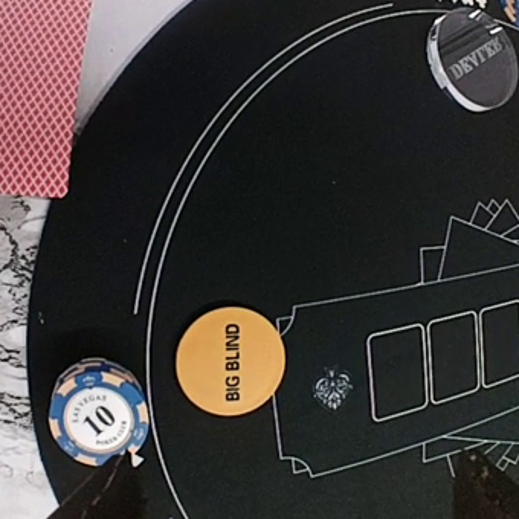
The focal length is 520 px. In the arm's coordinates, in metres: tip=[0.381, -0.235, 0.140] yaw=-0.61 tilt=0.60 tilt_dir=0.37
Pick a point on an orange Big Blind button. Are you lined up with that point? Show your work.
Orange Big Blind button: at (229, 353)
Where the gripper would land if it went straight down: (193, 358)
Error right in the picture ~ 0.015 m
Error up in the picture ~ 0.001 m
Picture right, in the arm's axes = (cos(yaw), sin(yaw)) = (cos(-0.61), sin(-0.61)) = (0.820, -0.573)
Picture up, in the arm's axes = (-sin(yaw), cos(yaw)) = (0.573, 0.820)
Move = error right * picture right + error up * picture up = 0.015 * (0.820, -0.573) + 0.001 * (0.573, 0.820) = (0.013, -0.008) m
New position = tip + move = (0.381, -0.235) + (0.013, -0.008) = (0.394, -0.243) m
Length of the move = sqrt(0.013**2 + (-0.008)**2) = 0.015 m
Lined up (within 0.02 m)? 0.015 < 0.02, so yes
